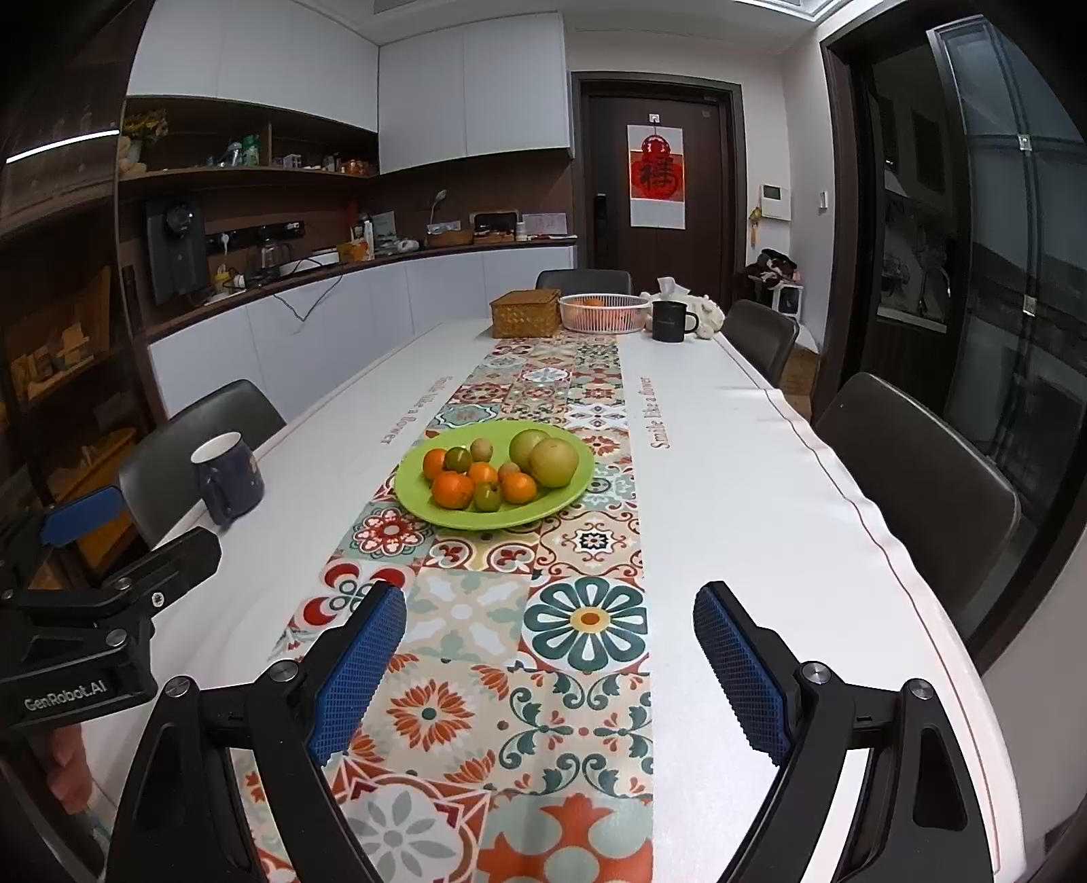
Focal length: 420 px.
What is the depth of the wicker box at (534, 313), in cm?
109.9
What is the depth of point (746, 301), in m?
0.962
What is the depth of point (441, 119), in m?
1.535
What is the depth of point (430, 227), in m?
2.052
